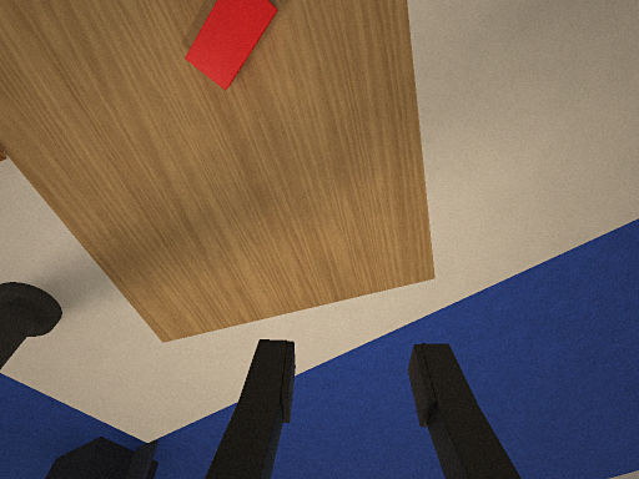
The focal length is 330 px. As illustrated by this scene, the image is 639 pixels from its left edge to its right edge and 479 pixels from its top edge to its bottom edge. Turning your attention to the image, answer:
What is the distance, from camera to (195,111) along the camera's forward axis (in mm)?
346

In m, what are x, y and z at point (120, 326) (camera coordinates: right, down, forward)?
(-0.306, 0.133, 0.512)

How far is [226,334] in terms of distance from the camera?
53.5 centimetres

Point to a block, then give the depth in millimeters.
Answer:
(230, 38), 290 millimeters

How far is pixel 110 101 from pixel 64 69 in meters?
0.044

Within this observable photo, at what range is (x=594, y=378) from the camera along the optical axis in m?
2.153

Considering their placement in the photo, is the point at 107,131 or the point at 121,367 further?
the point at 121,367

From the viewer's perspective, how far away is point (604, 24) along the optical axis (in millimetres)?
322

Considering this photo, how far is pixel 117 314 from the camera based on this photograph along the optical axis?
49.9cm

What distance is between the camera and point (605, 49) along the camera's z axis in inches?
13.17

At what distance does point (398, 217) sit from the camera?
430 millimetres

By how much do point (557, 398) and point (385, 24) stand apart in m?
2.803

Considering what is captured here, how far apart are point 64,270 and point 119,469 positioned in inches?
98.65

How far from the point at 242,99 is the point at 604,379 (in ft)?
9.382

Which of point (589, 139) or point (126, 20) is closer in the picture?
point (126, 20)

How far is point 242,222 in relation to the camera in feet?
1.385

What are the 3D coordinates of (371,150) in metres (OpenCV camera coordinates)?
(0.059, -0.101, 0.379)

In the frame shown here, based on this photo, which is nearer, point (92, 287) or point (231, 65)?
point (231, 65)
